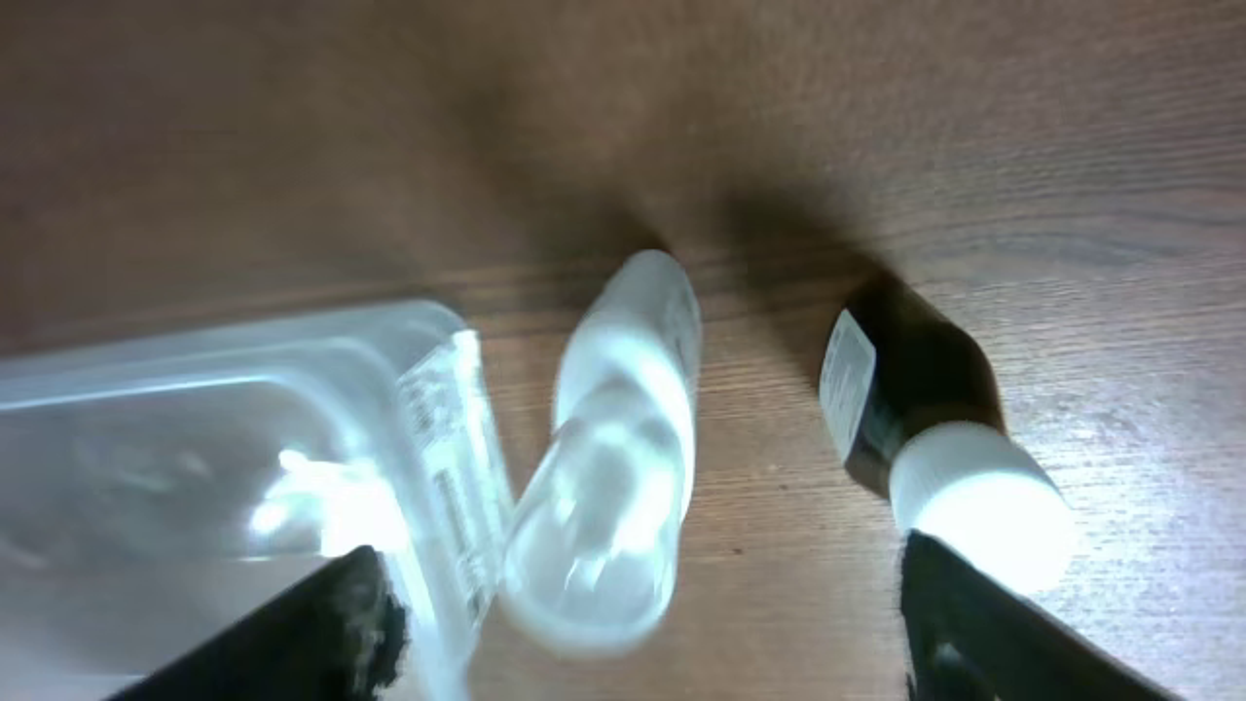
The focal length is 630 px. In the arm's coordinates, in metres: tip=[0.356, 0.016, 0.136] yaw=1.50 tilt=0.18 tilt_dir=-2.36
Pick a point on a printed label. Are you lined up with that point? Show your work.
Printed label: pixel (849, 361)
Where the gripper would land: (645, 451)
Offset right in the picture ~ 0.055 m
Offset up in the picture ~ 0.001 m
Picture right, in the arm's axes = (cos(yaw), sin(yaw)) = (cos(1.50), sin(1.50)) = (0.071, 0.997)
Picture up, in the arm's axes = (-sin(yaw), cos(yaw)) = (-0.997, 0.071)
Move = offset right * picture right + offset up * picture up = 0.055 * (0.071, 0.997) + 0.001 * (-0.997, 0.071) = (0.003, 0.055) m
Goal = tip + move = (0.356, 0.016) + (0.003, 0.055) = (0.359, 0.071) m
Length of the move = sqrt(0.003**2 + 0.055**2) = 0.055 m
Lined up (within 0.02 m)? 0.055 >= 0.02, so no
